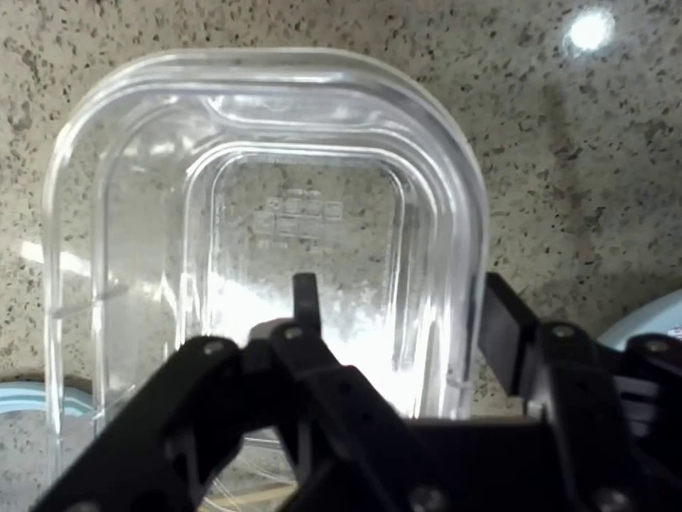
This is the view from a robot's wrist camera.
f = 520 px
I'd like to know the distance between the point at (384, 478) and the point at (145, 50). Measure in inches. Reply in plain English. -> It comes to 9.2 inches.
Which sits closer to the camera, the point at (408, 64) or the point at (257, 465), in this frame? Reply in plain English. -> The point at (408, 64), by the look of it.
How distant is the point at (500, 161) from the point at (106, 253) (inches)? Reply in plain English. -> Roughly 7.6 inches.
